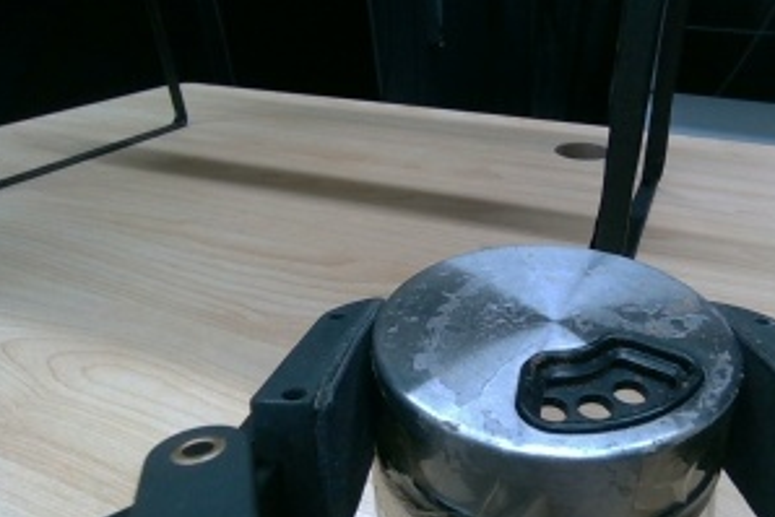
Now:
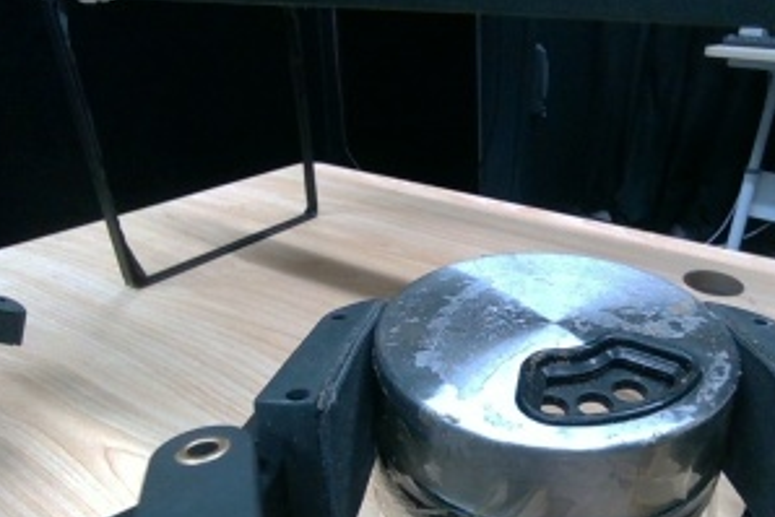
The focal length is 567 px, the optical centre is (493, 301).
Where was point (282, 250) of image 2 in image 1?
[146, 154]
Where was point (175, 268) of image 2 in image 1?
[24, 175]
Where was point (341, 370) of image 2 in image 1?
on the gripper
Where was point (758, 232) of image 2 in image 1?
hidden
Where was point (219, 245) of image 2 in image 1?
[75, 154]
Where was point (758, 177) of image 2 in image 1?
[660, 97]
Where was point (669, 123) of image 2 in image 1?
[570, 50]
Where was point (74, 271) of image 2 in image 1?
out of view
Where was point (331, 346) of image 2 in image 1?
on the gripper
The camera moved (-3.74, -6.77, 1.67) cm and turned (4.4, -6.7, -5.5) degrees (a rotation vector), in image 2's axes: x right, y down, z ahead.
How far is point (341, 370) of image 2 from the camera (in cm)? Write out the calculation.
In image 1: it moves with the camera, so can't triangulate
Depth: about 7.4 cm
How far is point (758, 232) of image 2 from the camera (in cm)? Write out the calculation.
In image 1: hidden, so can't triangulate
Depth: about 192.1 cm
